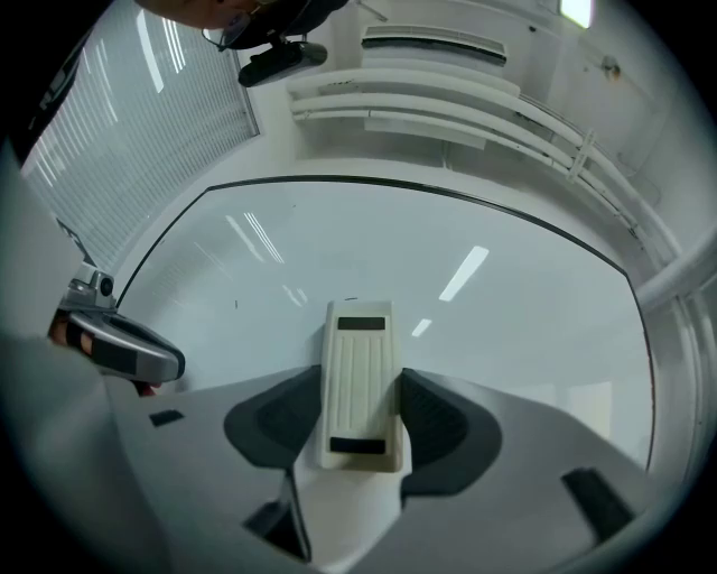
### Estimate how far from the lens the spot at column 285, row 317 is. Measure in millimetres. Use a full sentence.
The spot at column 285, row 317 sits 149 millimetres from the camera.

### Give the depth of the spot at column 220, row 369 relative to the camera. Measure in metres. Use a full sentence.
In this image, the depth of the spot at column 220, row 369 is roughly 0.123 metres.

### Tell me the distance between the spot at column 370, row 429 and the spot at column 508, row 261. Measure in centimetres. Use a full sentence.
Measured in 3D, the distance from the spot at column 370, row 429 to the spot at column 508, row 261 is 22.9 centimetres.

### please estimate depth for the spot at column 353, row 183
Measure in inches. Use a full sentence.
In this image, the depth of the spot at column 353, row 183 is roughly 10.9 inches.

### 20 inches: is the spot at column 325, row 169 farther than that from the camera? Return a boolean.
True

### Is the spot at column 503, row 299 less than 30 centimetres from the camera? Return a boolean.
True

